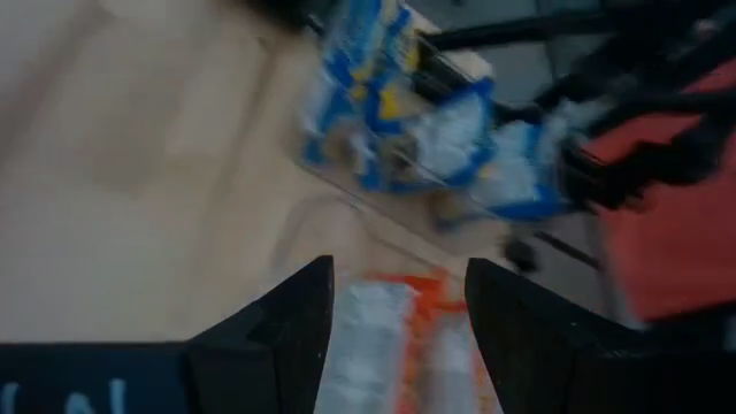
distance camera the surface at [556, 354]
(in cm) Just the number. 6.4
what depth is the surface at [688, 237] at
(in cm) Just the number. 211.7
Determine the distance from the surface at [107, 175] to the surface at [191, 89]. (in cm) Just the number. 10.4
